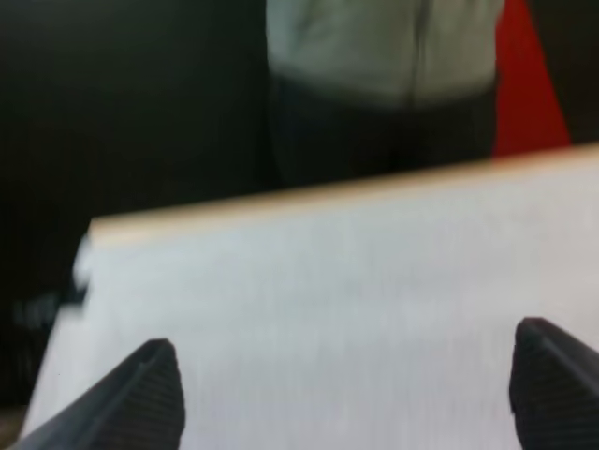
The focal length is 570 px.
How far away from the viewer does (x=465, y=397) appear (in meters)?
0.501

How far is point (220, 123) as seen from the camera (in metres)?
1.259

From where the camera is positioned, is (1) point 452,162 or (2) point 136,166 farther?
(2) point 136,166

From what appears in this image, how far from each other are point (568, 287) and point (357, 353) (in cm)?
22.1

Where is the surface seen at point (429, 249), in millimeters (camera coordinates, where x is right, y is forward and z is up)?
(130, 631, -16)

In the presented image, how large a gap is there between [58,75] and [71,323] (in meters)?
0.771

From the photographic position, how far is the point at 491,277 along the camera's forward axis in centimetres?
59.0

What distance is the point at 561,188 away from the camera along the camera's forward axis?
67.7 centimetres

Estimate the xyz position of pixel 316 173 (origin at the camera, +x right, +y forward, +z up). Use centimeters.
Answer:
(0.8, 87.5, 9.4)

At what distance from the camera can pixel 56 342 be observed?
633mm

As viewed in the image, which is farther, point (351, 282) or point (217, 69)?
point (217, 69)

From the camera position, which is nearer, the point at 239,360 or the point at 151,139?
the point at 239,360

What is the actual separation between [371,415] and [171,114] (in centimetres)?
94.6

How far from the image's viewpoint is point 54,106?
4.161 ft

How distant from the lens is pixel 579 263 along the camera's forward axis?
1.928 ft

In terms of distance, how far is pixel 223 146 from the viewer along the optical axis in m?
1.291

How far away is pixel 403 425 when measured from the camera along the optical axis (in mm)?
476

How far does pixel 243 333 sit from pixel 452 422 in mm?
218

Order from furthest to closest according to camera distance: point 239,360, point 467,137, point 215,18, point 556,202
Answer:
point 215,18
point 467,137
point 556,202
point 239,360

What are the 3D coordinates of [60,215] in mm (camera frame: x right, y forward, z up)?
(-624, 1427, 50)

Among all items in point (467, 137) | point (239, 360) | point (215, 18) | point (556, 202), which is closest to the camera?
point (239, 360)

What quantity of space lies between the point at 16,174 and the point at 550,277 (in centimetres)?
124.7

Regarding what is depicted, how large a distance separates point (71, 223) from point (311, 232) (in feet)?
3.179
